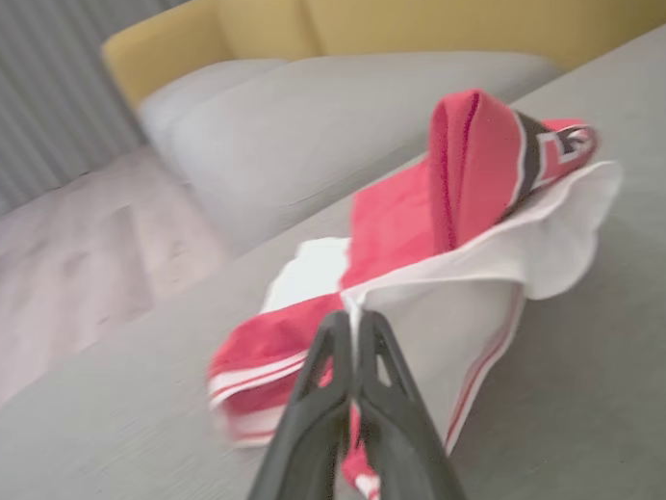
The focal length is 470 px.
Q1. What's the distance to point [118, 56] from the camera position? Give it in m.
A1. 2.56

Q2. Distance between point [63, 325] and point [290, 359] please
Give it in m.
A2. 1.41

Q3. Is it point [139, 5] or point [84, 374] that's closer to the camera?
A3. point [84, 374]

